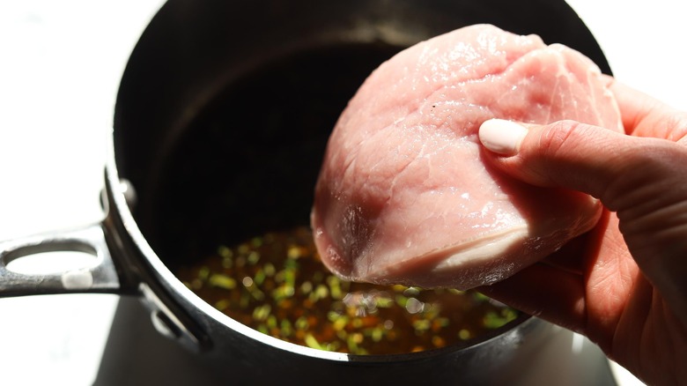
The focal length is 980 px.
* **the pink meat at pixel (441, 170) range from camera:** 30.7 cm
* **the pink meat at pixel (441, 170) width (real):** 8.0 cm
